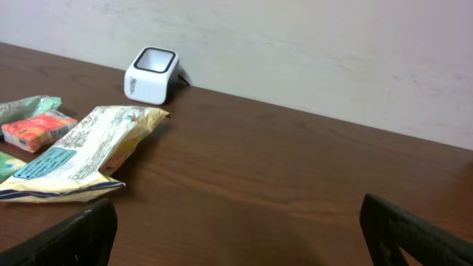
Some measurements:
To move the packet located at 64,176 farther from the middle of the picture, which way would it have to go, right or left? left
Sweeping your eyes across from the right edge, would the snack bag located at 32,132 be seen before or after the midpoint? after
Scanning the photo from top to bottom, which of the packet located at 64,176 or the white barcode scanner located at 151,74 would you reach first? the white barcode scanner
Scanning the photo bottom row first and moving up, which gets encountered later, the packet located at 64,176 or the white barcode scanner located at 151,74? the white barcode scanner
